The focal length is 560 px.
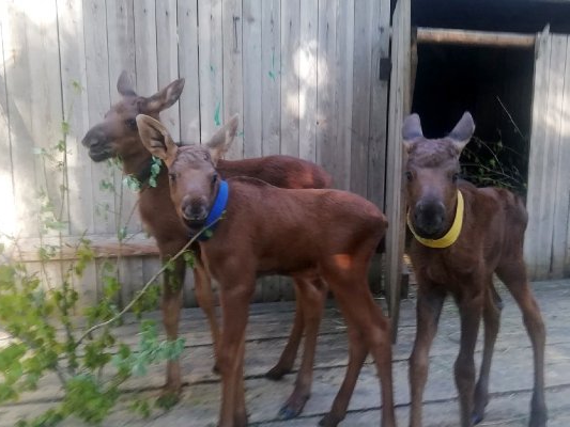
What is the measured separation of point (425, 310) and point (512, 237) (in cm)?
83

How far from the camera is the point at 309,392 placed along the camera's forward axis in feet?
12.2

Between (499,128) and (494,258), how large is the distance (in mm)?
5172

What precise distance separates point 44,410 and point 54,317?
1.62 m

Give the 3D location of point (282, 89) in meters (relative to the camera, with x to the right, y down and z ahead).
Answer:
(-0.02, -1.24, 5.61)

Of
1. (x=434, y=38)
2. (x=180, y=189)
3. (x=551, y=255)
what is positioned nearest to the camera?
(x=180, y=189)

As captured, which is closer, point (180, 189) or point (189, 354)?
point (180, 189)

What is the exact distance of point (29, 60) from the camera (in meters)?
5.01

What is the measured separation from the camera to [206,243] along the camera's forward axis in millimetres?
3083

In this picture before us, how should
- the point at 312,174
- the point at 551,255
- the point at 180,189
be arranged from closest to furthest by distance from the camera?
1. the point at 180,189
2. the point at 312,174
3. the point at 551,255

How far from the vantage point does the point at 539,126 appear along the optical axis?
248 inches

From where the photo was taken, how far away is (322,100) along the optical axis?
225 inches

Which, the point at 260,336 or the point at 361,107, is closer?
the point at 260,336

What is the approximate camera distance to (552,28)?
841 centimetres

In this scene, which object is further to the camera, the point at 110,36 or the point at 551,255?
the point at 551,255

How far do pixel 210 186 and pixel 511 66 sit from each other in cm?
610

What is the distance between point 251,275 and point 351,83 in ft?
10.5

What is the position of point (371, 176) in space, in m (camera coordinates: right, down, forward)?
(0.91, -0.39, 5.89)

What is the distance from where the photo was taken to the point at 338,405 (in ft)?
11.3

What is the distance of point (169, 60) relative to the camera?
5.34 meters

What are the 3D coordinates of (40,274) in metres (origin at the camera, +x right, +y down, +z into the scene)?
(-2.28, 0.57, 5.18)

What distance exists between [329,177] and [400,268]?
3.71 feet

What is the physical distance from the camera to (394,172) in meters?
5.10
